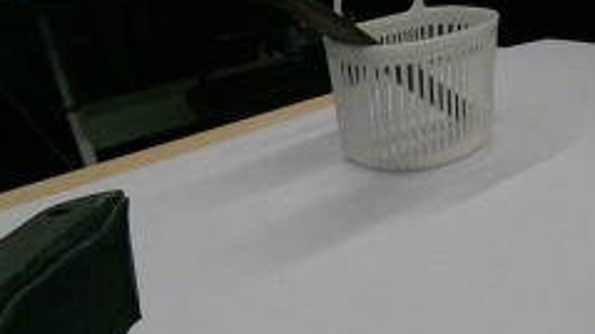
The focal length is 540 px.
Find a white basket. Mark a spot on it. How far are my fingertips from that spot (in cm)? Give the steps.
Where the fingertips would meet: at (406, 219), depth ~ 11.2 cm
White basket: at (414, 81), depth ~ 36.2 cm
Ahead = object depth - fingertip depth = 36.2 - 11.2 = 25.0 cm
Right of the fingertips ~ 2.7 cm
Down from the fingertips ~ -8.8 cm
Straight-line distance = sqrt(ahead**2 + right**2 + down**2) = sqrt(25.0**2 + 2.7**2 + (-8.8)**2) = 26.6 cm
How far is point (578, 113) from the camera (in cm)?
48.6
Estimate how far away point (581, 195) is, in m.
0.35
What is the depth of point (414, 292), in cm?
27.9
